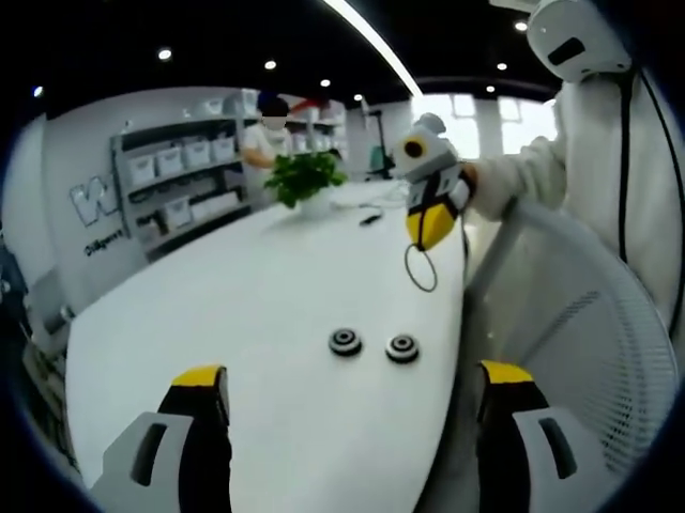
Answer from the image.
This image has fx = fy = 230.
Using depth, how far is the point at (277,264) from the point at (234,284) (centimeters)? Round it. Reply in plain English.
Going straight from the point at (277,264) to the point at (234,284) covers 13 cm.
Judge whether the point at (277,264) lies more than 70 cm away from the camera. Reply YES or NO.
NO
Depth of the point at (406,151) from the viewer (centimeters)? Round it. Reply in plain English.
The distance between the camera and the point at (406,151) comes out to 25 cm.
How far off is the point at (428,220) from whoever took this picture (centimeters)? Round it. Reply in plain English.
The z-distance from the camera to the point at (428,220) is 21 cm.
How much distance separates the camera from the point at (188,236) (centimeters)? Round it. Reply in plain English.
Along the camera's viewing axis, the point at (188,236) is 224 cm out.
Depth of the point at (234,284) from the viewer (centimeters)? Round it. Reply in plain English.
The point at (234,284) is at a depth of 51 cm.
